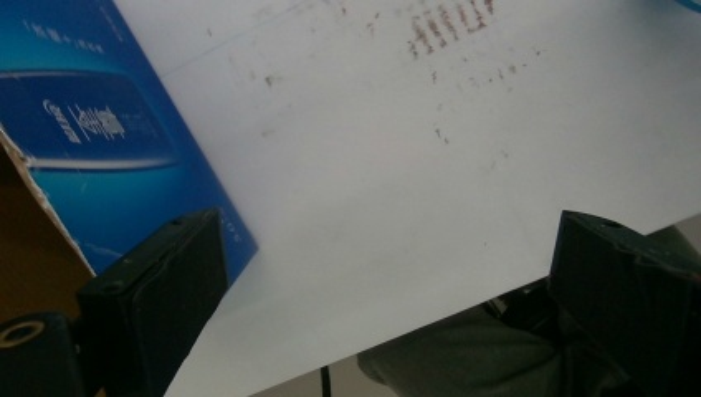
Prompt: Who's closer to the camera, the spot at column 23, row 25 or the spot at column 260, row 101?
Response: spot at column 23, row 25

Prompt: Tell me the distance from the viewpoint to the spot at column 281, row 167. In cm, please.
Response: 30.5

Prompt: Tell me the distance from the viewpoint to the spot at column 639, row 124. In cm, please.
Response: 29.7

Prompt: Give me the depth of the spot at column 258, row 19. In cm, please.
Response: 27.9

Prompt: How distant is the spot at column 639, row 124 from the spot at column 204, row 38? In cm, please.
Response: 36.3

Prompt: depth from camera for the spot at column 204, row 38
In cm, please.
Response: 28.2

Prompt: I'd like to know the distance between the spot at column 500, row 343 and the spot at column 258, row 19. In cm, please.
Response: 47.7

